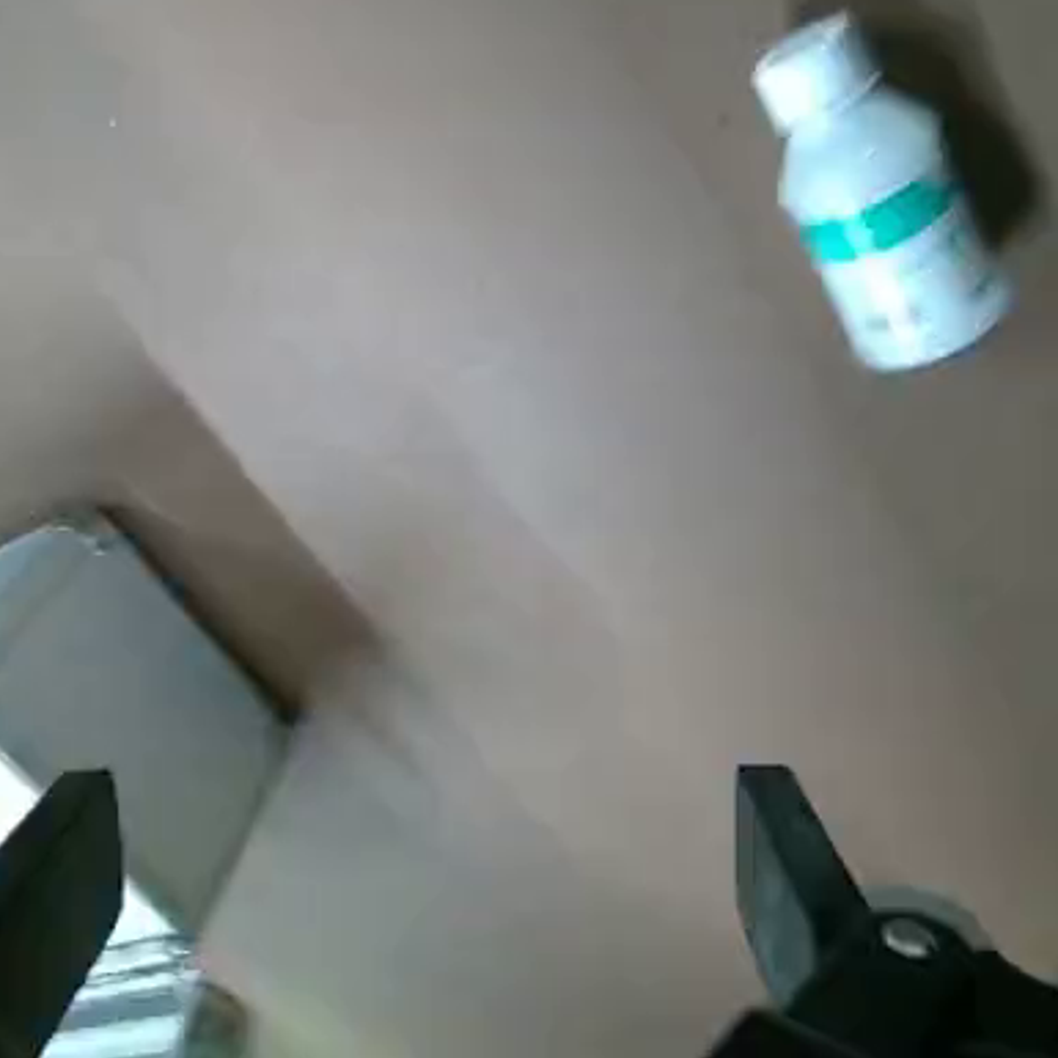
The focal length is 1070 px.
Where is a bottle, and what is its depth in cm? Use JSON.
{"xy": [872, 201], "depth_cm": 29.8}
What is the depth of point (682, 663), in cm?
45.7
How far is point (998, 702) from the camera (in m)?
0.431
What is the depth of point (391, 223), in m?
0.378
